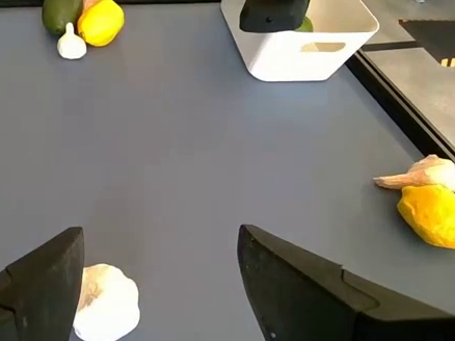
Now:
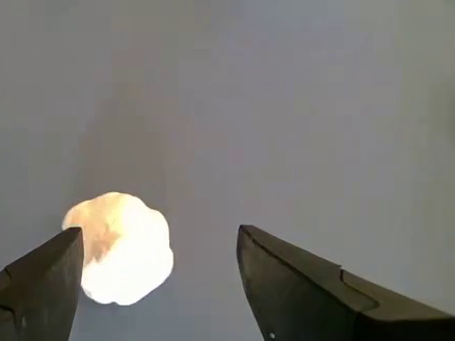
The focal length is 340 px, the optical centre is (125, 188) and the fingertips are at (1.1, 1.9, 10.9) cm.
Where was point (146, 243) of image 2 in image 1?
[122, 300]
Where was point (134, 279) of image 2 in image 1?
[114, 322]
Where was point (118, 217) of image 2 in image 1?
[105, 280]
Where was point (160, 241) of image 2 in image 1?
[131, 300]
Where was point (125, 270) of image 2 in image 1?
[108, 315]
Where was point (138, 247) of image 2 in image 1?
[118, 299]
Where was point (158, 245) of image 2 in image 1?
[129, 303]
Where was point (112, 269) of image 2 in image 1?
[97, 315]
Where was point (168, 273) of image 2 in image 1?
[136, 325]
